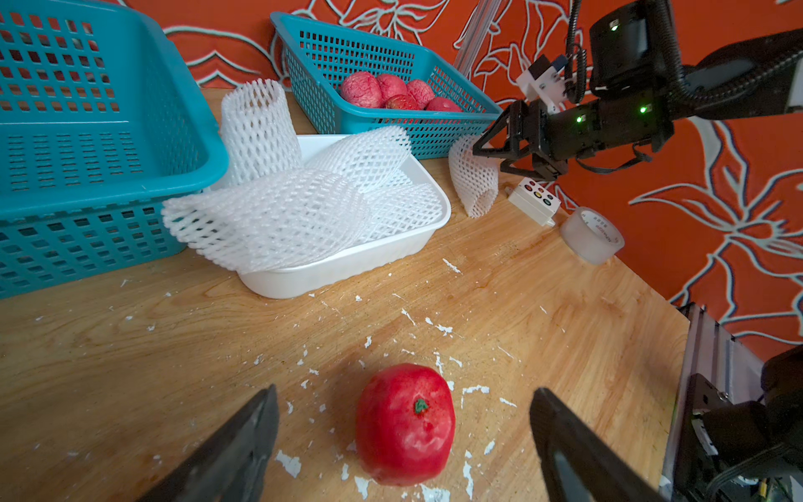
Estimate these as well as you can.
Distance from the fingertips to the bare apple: 0.094 m.
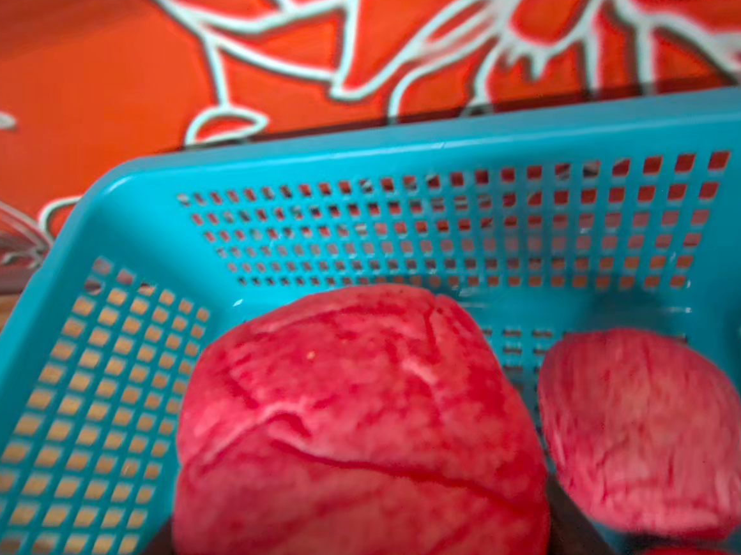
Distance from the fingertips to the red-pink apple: 0.040 m.
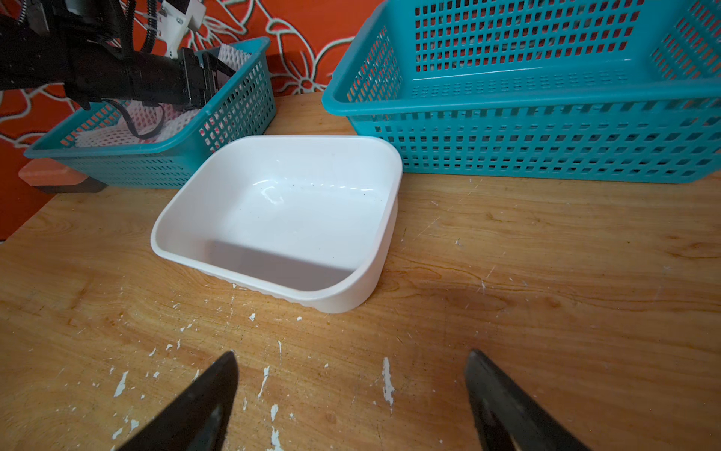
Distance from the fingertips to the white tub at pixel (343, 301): 0.097 m.
